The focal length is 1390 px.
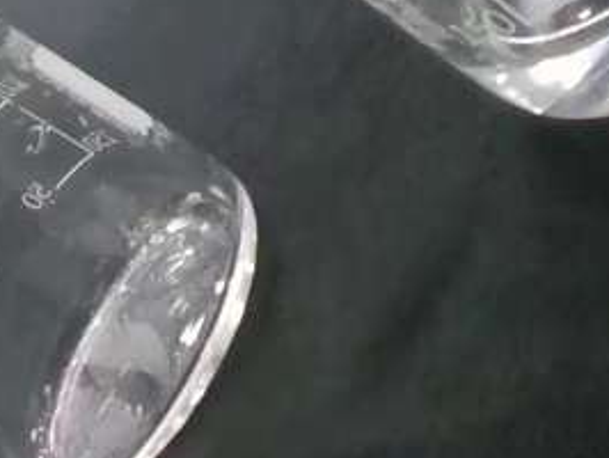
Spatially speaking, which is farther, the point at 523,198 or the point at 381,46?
the point at 381,46

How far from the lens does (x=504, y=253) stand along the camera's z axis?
153mm

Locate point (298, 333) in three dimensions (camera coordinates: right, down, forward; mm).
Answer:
(-1, 13, 179)

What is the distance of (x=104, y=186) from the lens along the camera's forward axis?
0.644 feet

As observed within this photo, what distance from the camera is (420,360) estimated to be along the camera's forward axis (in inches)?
6.07

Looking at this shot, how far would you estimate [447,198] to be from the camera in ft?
0.552

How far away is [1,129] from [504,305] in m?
0.077

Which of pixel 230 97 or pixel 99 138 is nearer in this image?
pixel 99 138

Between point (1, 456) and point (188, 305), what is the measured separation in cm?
3.5

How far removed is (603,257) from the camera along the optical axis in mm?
139

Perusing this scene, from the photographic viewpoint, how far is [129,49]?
1.007ft

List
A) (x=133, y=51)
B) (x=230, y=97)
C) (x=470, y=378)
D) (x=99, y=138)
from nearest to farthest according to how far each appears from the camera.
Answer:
1. (x=470, y=378)
2. (x=99, y=138)
3. (x=230, y=97)
4. (x=133, y=51)

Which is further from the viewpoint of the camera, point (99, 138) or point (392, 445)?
point (99, 138)

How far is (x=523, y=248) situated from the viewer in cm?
15.0

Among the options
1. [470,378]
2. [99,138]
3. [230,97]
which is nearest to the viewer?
[470,378]

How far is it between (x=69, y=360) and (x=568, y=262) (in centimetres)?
8.1

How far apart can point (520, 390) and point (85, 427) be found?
79mm

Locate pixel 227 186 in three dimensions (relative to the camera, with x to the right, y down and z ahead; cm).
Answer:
(-1.1, -0.6, 20.8)

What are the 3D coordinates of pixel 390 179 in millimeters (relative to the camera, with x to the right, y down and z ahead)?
(11, -6, 181)

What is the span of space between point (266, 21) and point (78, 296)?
0.074 m

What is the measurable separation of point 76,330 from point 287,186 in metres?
0.037

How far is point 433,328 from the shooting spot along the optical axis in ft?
0.510

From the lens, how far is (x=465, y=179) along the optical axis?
16.7 cm
